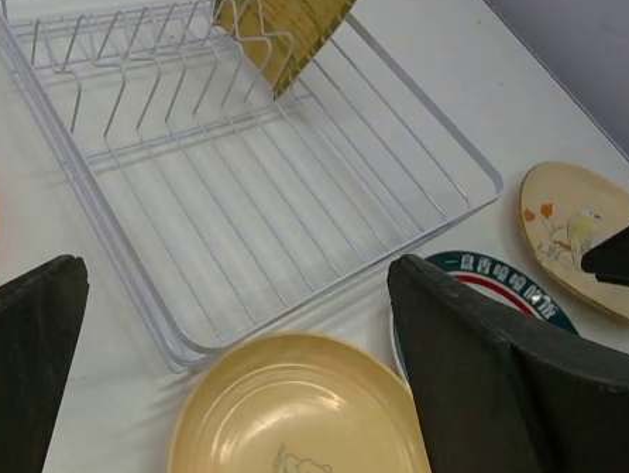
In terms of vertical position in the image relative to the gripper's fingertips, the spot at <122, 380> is further down.
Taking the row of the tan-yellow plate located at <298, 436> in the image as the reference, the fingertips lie above it.
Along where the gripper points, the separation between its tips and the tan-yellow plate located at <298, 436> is 3.5 centimeters.
